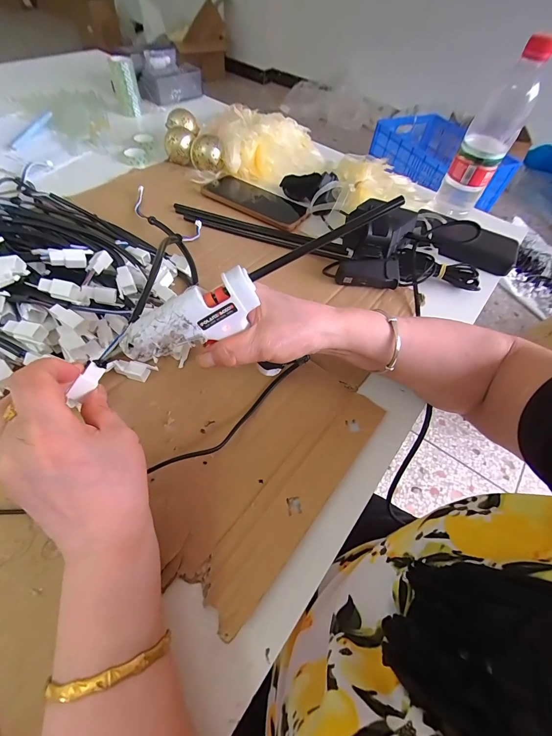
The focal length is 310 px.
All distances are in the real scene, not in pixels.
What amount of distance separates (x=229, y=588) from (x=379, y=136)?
2355 millimetres

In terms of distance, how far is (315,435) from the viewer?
299mm

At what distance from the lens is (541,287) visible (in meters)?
1.716

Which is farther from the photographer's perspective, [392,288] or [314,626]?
[392,288]

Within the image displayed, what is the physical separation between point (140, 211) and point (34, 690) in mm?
522

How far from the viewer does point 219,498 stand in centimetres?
25.7

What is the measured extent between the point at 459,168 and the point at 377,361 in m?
0.404

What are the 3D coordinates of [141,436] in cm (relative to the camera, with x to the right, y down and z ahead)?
(-12.0, 6.1, 28.1)

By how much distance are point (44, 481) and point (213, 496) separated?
0.408ft

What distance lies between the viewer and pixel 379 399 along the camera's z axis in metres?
0.334

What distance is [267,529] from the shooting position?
245mm

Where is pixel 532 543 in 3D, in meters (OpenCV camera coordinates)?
(0.151, 0.103, 0.185)

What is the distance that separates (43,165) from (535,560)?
0.779 metres

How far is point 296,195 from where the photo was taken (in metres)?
0.531

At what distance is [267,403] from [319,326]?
102 mm

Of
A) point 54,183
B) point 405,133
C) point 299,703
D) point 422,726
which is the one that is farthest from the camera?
point 405,133

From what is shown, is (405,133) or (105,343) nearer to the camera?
(105,343)

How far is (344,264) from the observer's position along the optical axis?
0.392 metres

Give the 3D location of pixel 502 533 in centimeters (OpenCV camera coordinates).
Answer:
(14.4, 10.5, 19.9)

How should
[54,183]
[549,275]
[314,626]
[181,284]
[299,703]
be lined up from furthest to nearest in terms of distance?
1. [549,275]
2. [54,183]
3. [181,284]
4. [314,626]
5. [299,703]

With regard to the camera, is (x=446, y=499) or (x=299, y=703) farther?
(x=446, y=499)

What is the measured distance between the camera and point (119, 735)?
144mm

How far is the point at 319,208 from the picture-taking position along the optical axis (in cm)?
48.3
